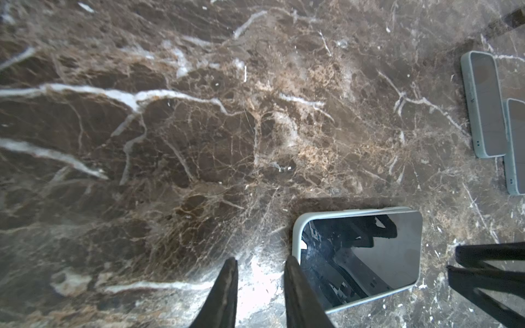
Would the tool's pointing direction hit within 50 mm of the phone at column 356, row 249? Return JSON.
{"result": false}
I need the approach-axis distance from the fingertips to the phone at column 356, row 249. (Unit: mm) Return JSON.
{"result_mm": 50}
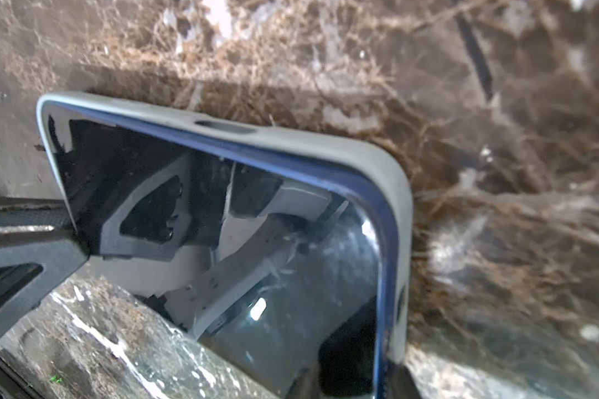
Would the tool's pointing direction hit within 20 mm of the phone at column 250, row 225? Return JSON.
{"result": false}
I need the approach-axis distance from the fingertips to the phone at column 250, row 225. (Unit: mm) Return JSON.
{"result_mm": 21}
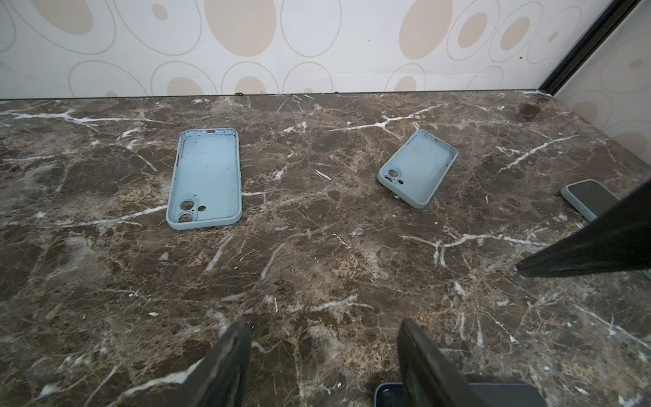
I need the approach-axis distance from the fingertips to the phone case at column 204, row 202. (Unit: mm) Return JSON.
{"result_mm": 174}
